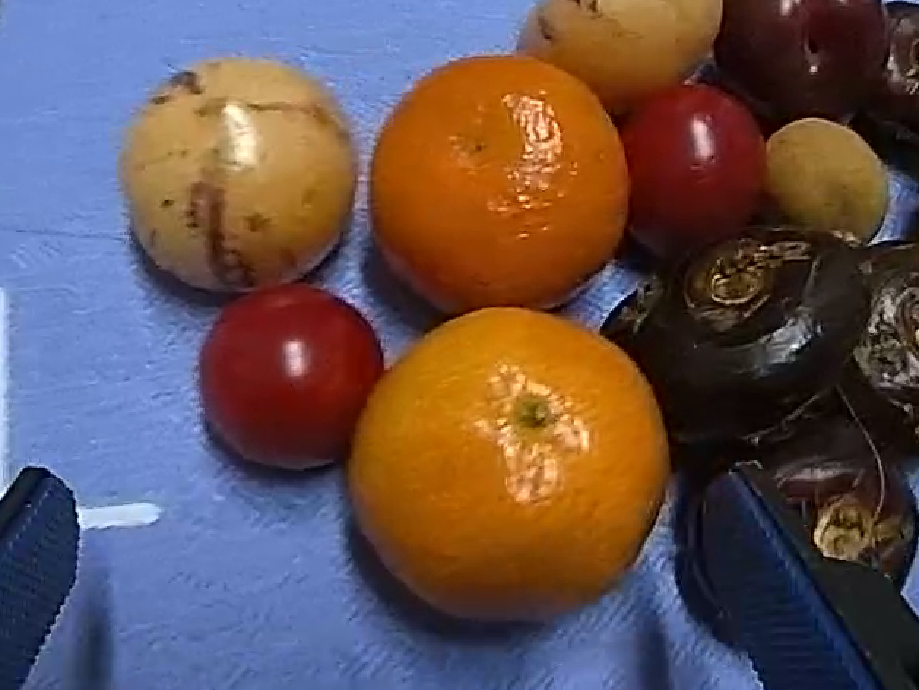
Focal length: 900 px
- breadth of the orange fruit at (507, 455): 0.045 m.
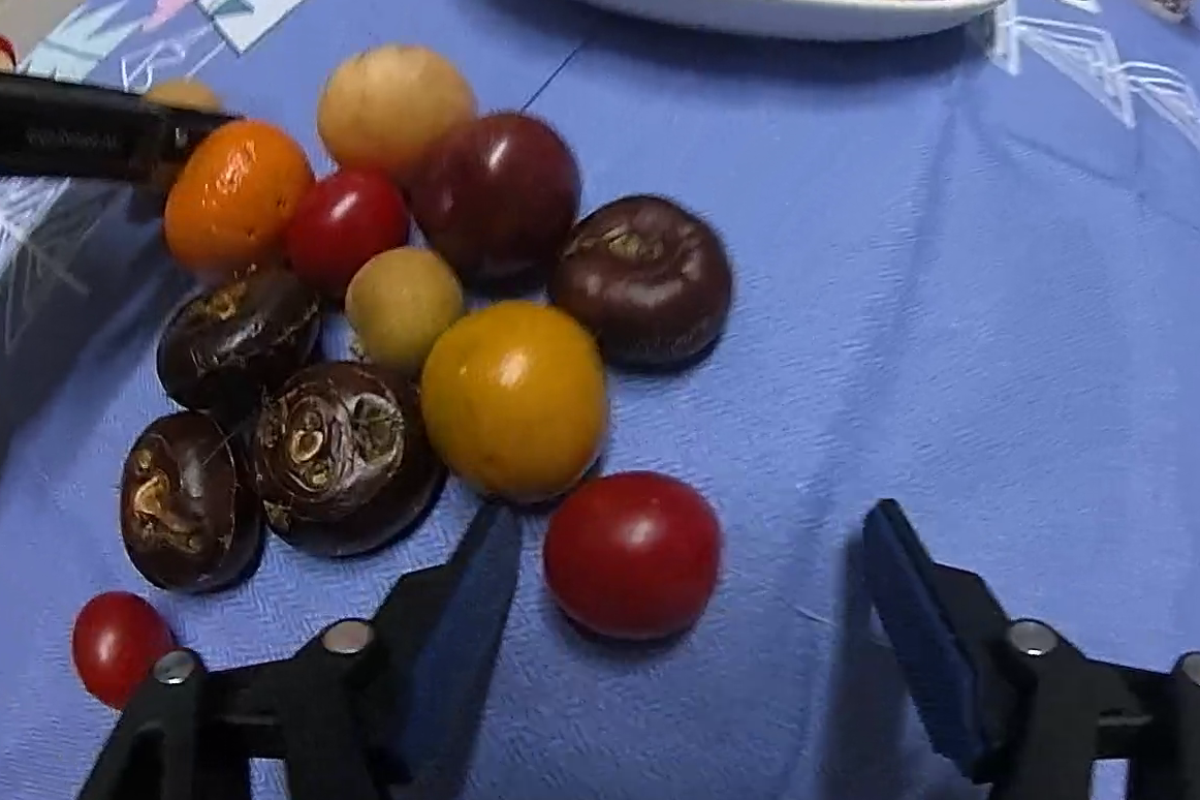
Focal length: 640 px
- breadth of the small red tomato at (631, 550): 0.030 m.
